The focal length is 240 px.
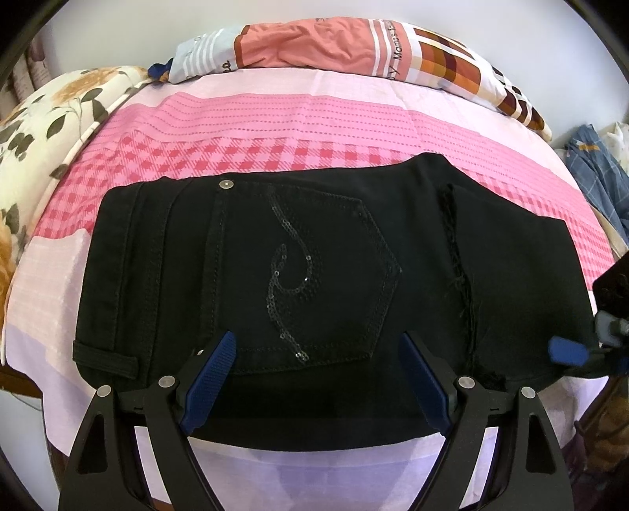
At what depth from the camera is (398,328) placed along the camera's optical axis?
14.2 cm

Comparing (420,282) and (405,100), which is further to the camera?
(405,100)

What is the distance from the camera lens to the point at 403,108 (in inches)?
11.95

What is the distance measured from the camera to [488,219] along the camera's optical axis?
187 millimetres

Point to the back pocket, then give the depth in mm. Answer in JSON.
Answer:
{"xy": [298, 275], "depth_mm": 143}

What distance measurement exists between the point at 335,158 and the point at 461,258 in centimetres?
15.3

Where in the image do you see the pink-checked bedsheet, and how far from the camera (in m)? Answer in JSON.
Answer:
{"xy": [275, 133], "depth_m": 0.243}

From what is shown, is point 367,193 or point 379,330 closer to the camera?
point 379,330

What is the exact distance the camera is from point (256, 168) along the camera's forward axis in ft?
0.704

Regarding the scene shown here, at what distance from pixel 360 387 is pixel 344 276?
0.068 meters

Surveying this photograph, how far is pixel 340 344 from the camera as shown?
5.27 inches

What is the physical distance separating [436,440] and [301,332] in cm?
12.1

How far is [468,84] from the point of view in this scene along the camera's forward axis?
1.125 ft

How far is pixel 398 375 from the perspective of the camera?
129 millimetres

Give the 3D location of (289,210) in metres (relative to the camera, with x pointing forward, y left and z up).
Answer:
(0.153, 0.017, 0.036)

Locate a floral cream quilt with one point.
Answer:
(51, 129)

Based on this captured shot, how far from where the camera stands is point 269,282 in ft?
0.453

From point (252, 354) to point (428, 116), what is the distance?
40.1 cm

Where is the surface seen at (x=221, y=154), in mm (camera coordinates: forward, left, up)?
(223, 100, 118)

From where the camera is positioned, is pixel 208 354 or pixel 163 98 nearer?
pixel 208 354
